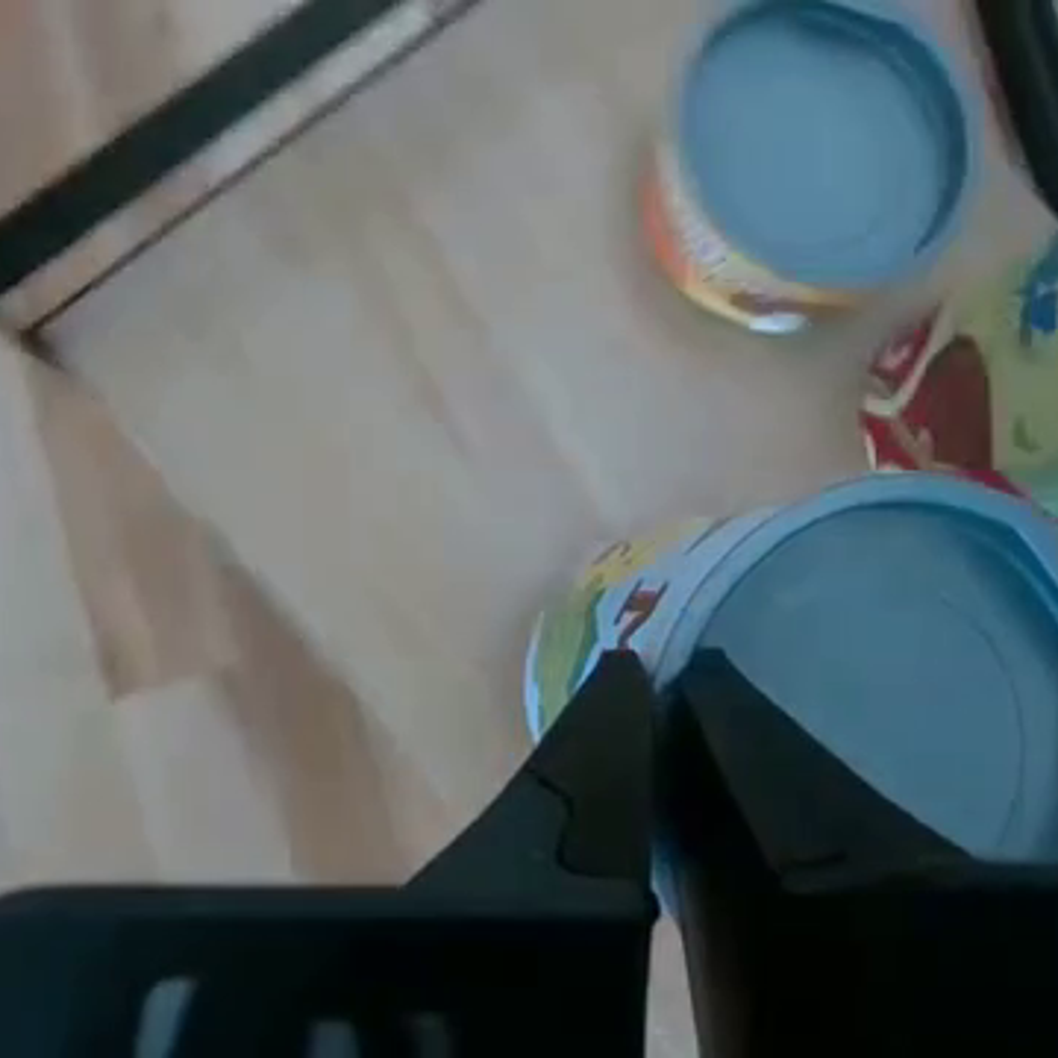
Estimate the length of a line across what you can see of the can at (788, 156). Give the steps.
True size ≈ 6.1 cm
Edge pixels: (674, 112), (956, 222)
Size in pixels = √((956 - 674)² + (222 - 112)²) = 303 px
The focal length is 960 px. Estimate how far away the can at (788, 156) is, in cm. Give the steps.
Depth = focal length · true size / size in pixels = 960 · 6.1 / 303 = 19.3 cm
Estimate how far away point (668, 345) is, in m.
0.214
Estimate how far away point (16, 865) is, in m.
0.318
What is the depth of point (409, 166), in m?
0.210
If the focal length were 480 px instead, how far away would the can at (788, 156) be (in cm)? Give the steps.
Depth = focal length · true size / size in pixels = 480 · 6.1 / 303 = 9.7 cm
